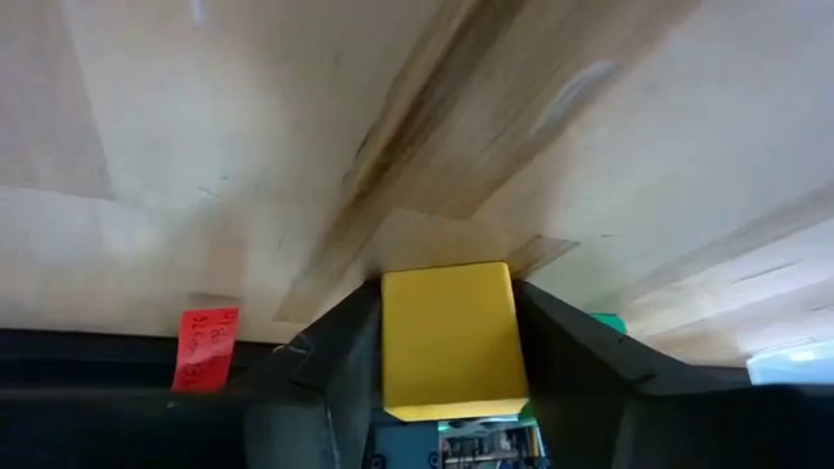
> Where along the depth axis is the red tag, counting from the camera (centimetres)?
Estimated at 11.8 cm.
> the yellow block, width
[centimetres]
Something like 2.9 cm.
